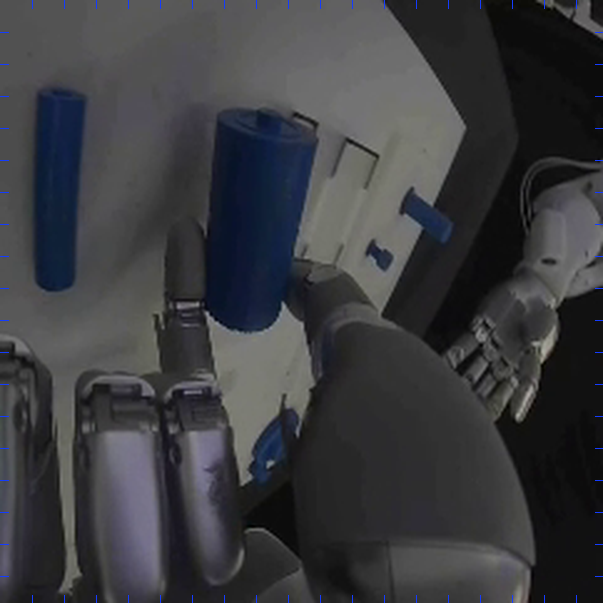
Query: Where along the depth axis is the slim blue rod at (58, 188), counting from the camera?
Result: 0.078 meters
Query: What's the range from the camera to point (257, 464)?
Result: 0.337 meters
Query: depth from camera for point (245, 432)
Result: 0.284 meters
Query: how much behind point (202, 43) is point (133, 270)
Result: 0.025 meters
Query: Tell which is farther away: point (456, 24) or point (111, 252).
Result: Point (456, 24)
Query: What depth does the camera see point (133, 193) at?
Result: 0.115 meters
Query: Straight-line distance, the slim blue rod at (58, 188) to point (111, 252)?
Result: 0.043 meters
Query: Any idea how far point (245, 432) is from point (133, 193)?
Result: 0.212 meters
